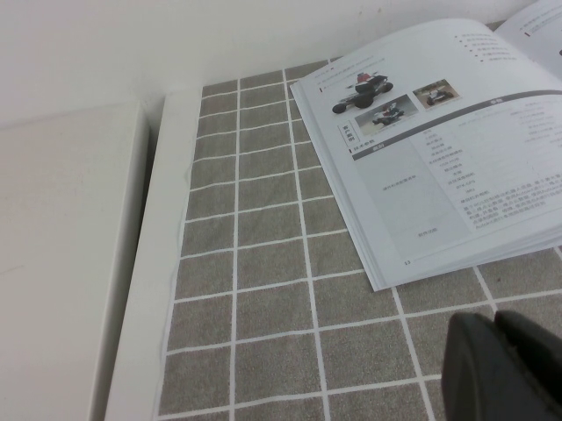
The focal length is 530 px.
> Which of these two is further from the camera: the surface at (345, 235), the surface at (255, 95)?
I think the surface at (255, 95).
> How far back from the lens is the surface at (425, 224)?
Roughly 34.8 cm.
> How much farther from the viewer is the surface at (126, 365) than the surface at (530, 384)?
The surface at (126, 365) sits 23.8 cm further back.
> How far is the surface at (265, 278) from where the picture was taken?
34.9 cm or so.
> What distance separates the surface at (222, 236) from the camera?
Close to 39.0 cm.
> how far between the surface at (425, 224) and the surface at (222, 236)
About 14.4 cm apart.
